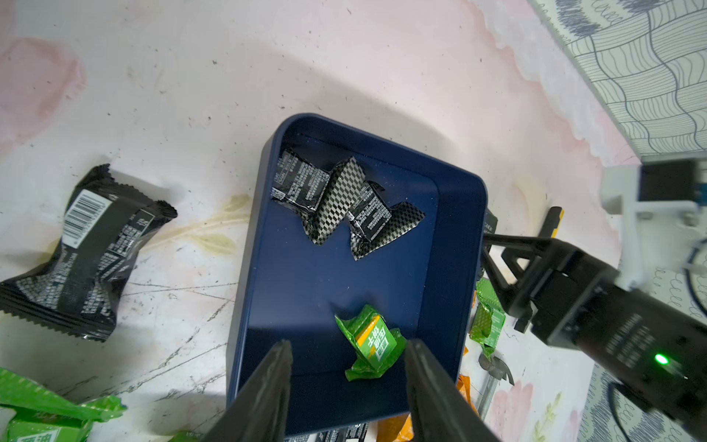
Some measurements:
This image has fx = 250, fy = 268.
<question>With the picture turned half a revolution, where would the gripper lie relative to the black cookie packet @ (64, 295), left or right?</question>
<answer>Left.</answer>
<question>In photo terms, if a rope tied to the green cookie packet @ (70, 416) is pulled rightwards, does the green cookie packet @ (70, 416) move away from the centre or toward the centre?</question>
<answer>Toward the centre.</answer>
